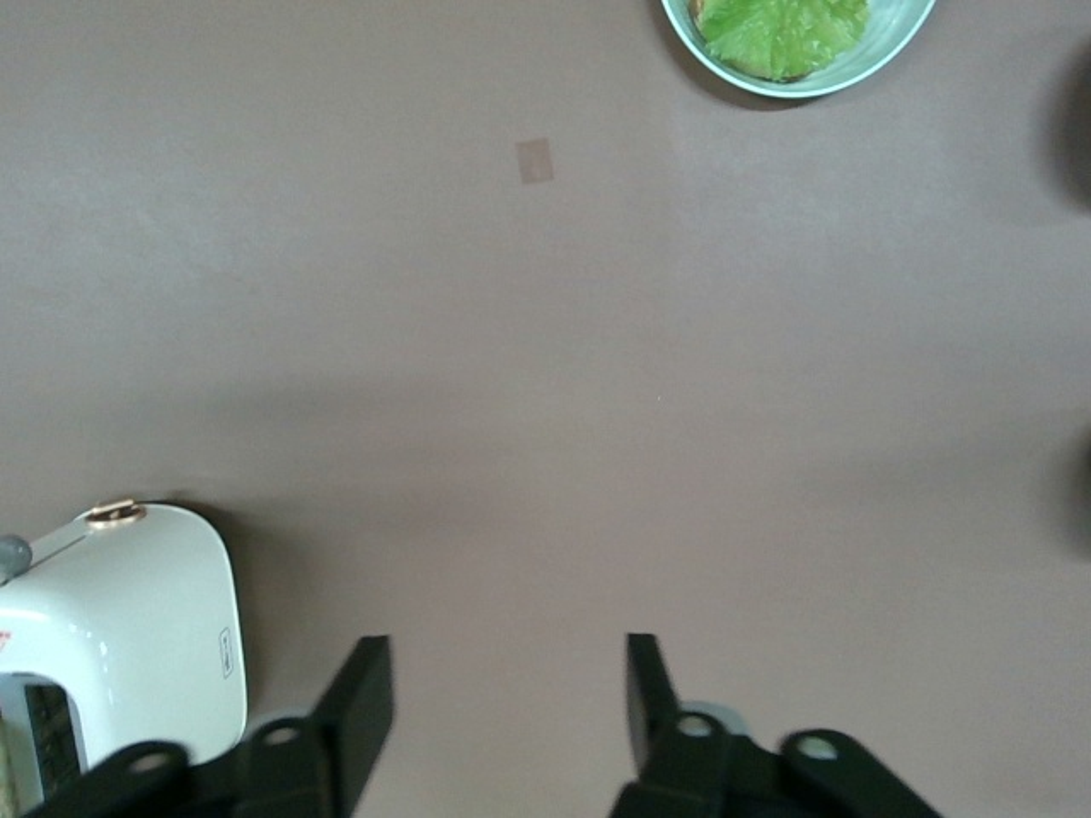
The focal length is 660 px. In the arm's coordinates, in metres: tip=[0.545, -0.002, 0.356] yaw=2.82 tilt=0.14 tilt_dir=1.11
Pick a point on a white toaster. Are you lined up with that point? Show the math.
White toaster: pixel (128, 622)
Spot straight below the gripper: (546, 392)
Offset right in the picture ≈ -0.269 m
Offset up in the picture ≈ -0.120 m
Picture right, in the arm's axes = (cos(yaw), sin(yaw)) = (cos(2.82), sin(2.82)) = (-0.949, 0.316)
Picture up, in the arm's axes = (-sin(yaw), cos(yaw)) = (-0.316, -0.949)
Move = offset right × picture right + offset up × picture up = -0.269 × (-0.949, 0.316) + (-0.120) × (-0.316, -0.949) = (0.293, 0.029) m
Goal = tip + move = (0.545, -0.002) + (0.293, 0.029) = (0.838, 0.027) m
Length of the move = √(0.293² + 0.029²) = 0.294 m
Lined up (within 0.02 m)? 0.294 ≥ 0.02, so no
